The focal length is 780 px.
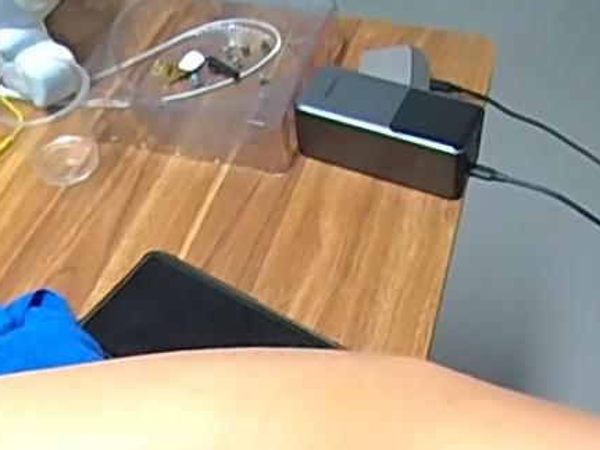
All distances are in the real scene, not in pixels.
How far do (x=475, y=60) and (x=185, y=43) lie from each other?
0.254 m

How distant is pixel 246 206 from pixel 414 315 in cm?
15.1

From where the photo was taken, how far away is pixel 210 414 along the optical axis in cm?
20.3

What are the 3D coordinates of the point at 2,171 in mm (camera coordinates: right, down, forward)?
(-223, -40, 599)

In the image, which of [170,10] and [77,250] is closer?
[77,250]

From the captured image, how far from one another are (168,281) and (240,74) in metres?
0.232

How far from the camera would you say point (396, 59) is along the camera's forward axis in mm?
622

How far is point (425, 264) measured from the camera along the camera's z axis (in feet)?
1.707

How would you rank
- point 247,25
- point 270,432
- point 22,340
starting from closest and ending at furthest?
point 270,432, point 22,340, point 247,25

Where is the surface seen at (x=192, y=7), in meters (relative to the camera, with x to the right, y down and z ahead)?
(-0.099, -0.202, 0.726)

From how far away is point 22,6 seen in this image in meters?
0.595

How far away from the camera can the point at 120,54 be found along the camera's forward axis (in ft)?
2.219

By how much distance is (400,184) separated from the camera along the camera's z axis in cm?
57.0

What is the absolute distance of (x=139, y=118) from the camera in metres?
0.629

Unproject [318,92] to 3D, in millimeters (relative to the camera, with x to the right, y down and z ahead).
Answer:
(14, -96, 559)

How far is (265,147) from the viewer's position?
587mm

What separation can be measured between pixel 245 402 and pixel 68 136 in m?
0.450

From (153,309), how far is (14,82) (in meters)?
0.245

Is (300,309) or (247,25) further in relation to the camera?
(247,25)

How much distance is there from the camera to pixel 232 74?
25.86 inches

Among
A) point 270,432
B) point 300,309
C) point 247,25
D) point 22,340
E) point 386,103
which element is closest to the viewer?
point 270,432

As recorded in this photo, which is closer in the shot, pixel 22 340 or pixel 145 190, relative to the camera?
pixel 22 340
